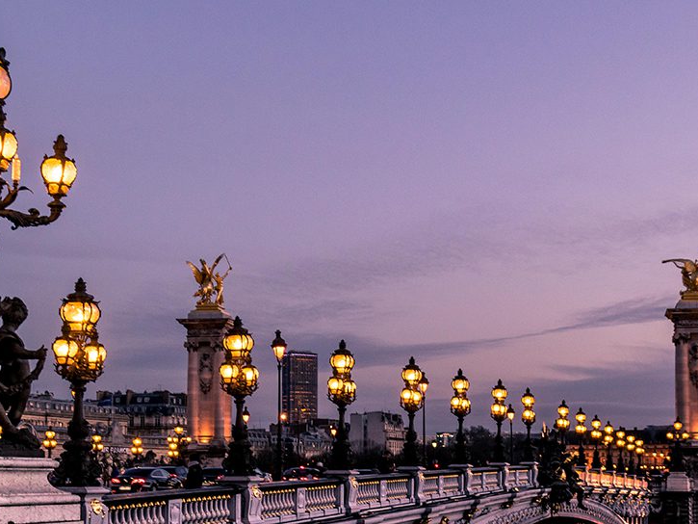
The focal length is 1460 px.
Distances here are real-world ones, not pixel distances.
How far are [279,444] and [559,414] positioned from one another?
1527 inches

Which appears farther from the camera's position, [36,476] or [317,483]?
[317,483]

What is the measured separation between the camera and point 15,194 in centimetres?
1591

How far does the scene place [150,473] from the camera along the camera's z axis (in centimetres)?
4996

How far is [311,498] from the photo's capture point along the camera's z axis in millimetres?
28558

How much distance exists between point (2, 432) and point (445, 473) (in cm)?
2791

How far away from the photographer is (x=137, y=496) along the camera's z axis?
19.8 metres

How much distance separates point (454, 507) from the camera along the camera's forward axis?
40.4m

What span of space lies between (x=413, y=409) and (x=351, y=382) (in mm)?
4813

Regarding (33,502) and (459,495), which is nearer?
(33,502)

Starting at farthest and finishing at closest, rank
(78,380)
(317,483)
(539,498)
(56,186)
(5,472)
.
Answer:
(539,498) → (317,483) → (78,380) → (56,186) → (5,472)

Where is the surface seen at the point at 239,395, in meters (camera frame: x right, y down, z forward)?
(-2.30, 2.79, 30.64)

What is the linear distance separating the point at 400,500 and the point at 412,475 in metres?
2.02

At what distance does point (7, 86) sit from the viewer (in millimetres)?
15988

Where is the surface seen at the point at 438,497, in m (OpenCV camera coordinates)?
(2.42, 6.36, 39.39)

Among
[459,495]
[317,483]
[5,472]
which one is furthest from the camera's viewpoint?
[459,495]

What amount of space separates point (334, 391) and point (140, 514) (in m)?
16.7

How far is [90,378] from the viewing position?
958 inches

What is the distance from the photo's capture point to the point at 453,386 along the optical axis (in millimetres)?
48116

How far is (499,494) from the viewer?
4686 cm

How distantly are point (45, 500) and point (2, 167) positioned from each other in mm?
3641

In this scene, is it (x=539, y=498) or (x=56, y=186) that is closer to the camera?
(x=56, y=186)

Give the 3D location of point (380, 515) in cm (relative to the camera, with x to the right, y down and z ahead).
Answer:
(70, 560, 3224)
